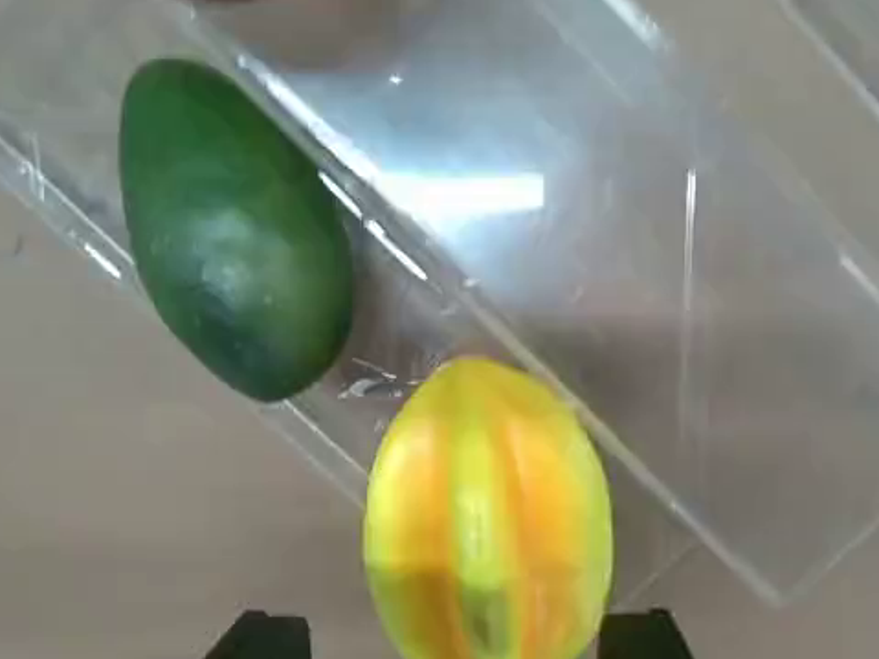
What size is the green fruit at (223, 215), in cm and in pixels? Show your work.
Actual size ≈ 9.5 cm
Edge pixels: (143, 68), (314, 381)
Size in the image = sqrt((314 - 143)^2 + (381 - 68)^2) = 357 px
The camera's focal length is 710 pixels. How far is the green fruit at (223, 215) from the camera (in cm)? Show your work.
Depth = focal length * actual size / size in the image = 710 * 9.5 / 357 = 18.9 cm
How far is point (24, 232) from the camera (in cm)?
25.9
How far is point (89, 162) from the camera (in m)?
0.25
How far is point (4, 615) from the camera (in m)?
0.29
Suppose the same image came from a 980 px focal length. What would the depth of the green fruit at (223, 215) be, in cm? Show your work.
Depth = focal length * actual size / size in the image = 980 * 9.5 / 357 = 26.1 cm
